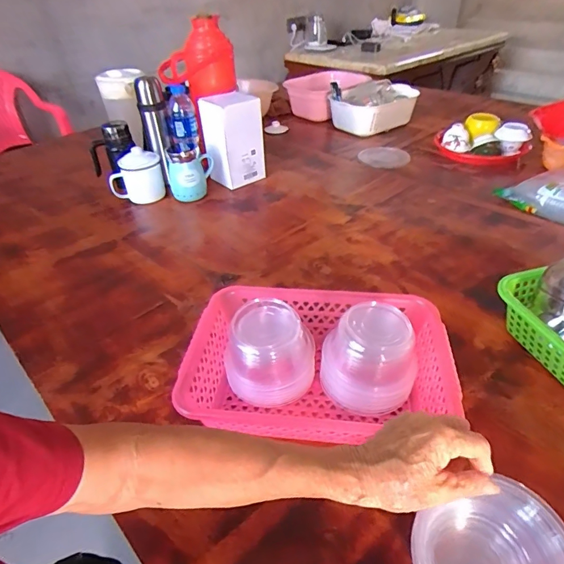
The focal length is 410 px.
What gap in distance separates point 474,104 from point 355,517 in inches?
63.04

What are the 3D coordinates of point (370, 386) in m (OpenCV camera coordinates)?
(0.103, 0.122, 0.482)

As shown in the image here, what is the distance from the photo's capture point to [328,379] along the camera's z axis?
0.528m

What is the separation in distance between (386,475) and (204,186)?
82.6 centimetres

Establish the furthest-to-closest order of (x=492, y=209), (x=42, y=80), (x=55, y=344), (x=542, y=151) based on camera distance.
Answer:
(x=42, y=80) → (x=542, y=151) → (x=492, y=209) → (x=55, y=344)

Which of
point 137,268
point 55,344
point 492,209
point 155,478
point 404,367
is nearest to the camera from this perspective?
point 155,478

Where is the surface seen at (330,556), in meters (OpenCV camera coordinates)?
(0.045, 0.258, 0.385)

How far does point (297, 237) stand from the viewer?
2.764 feet

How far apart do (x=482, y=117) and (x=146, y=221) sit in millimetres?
999

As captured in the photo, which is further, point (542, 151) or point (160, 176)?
point (542, 151)

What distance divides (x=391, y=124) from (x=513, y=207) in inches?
23.60

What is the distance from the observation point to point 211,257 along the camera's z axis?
0.801 meters

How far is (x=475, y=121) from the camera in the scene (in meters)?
1.201

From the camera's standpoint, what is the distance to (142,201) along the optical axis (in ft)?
3.423

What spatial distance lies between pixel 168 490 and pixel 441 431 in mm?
223

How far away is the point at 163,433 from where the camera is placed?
34.4cm

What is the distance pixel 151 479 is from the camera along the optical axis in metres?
0.331

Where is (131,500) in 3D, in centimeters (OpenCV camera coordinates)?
(-12.2, 17.7, 33.3)

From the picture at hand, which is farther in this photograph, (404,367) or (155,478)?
(404,367)

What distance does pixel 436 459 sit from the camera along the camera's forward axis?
0.314 metres

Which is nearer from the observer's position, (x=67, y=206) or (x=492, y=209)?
(x=492, y=209)

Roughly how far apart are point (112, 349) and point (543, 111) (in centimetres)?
119.9

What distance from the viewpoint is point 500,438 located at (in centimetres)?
46.8
